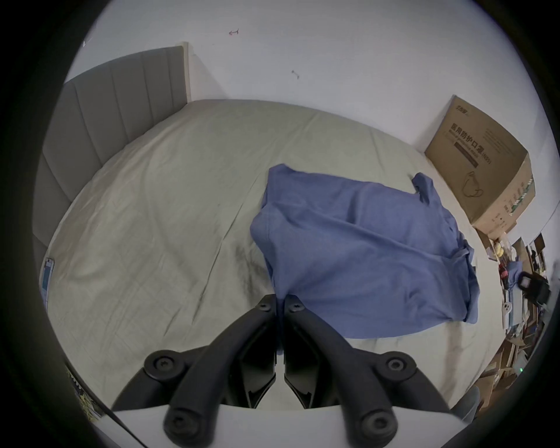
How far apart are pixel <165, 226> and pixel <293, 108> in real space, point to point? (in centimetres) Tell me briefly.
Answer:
Around 74.1cm, point to point.
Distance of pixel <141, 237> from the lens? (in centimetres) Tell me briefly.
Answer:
Roughly 20.9cm.
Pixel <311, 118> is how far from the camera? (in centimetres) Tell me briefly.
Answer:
I'd estimate 58.5cm.
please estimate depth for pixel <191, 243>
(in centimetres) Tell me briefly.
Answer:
Roughly 22.0cm.
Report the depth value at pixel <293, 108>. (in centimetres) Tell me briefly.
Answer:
Maybe 65.7cm.
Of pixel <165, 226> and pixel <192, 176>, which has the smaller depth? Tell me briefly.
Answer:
Pixel <165, 226>.
